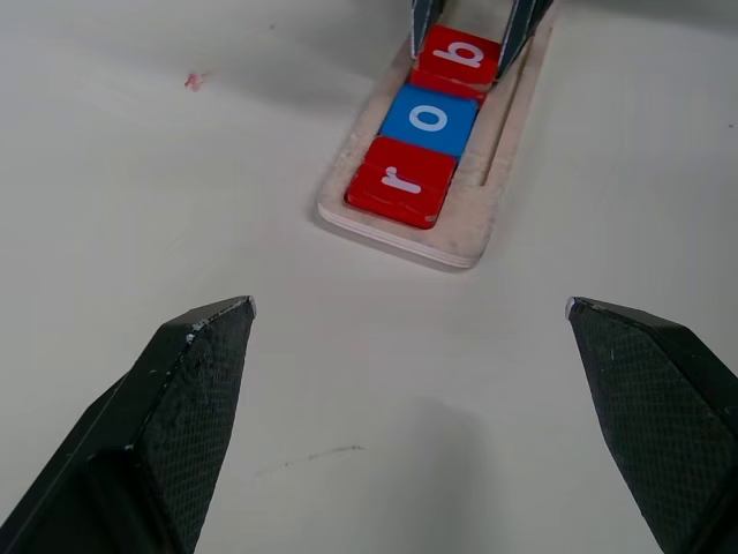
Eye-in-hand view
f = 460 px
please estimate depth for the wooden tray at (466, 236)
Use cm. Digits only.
15.1
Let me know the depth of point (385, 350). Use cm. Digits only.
13.3
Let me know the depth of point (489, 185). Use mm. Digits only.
162
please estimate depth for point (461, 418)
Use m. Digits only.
0.126
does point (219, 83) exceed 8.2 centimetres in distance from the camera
yes
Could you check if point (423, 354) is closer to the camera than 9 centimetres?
no
